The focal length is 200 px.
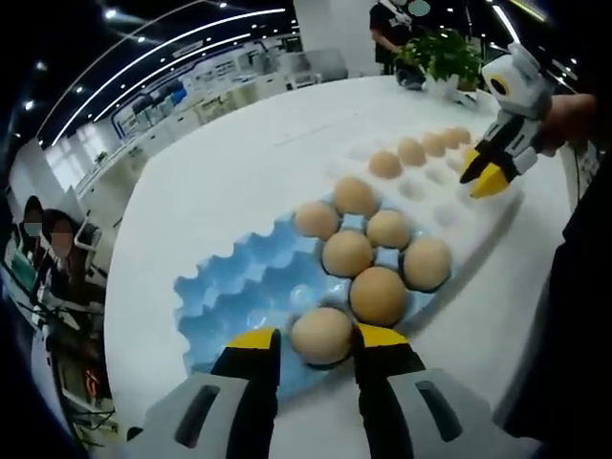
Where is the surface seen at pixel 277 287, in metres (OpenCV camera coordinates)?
(-0.029, 0.045, 0.162)

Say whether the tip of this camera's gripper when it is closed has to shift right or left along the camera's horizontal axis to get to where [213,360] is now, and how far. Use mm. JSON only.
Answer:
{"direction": "left", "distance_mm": 75}

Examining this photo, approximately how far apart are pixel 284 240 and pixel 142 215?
0.409 meters

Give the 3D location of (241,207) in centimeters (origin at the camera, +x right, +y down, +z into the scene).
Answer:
(-10.5, -3.7, 28.5)

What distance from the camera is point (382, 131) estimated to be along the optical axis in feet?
1.244

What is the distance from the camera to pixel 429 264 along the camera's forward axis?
0.130 m

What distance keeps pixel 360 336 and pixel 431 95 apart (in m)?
0.953

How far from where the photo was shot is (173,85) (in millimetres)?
2823

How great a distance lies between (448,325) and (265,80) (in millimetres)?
2911

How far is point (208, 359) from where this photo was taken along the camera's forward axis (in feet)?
0.407

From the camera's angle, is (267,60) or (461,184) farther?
(267,60)

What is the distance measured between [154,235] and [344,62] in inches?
113.43

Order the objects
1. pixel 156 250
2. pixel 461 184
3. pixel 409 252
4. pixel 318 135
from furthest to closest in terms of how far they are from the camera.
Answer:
pixel 318 135, pixel 156 250, pixel 461 184, pixel 409 252

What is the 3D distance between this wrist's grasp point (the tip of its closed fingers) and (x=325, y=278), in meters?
0.037

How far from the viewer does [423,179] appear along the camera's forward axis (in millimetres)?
215

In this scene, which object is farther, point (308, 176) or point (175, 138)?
point (175, 138)

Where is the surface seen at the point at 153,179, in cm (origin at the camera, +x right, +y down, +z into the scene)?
(-50.3, -17.0, 48.0)

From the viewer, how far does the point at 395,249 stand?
6.18 inches

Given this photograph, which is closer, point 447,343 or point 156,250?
point 447,343

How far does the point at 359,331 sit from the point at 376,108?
59.2 centimetres

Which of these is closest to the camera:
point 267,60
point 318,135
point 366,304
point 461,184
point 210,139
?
point 366,304

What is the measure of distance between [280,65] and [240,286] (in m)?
3.056

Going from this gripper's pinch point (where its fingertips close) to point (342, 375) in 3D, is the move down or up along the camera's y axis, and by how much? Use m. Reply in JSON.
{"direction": "down", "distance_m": 0.063}

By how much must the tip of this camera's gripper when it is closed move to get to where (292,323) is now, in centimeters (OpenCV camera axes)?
(-1.2, 1.3, 0.7)

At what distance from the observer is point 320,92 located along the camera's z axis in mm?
720

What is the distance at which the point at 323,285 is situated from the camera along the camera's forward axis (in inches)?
5.97

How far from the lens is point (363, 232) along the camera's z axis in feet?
0.574
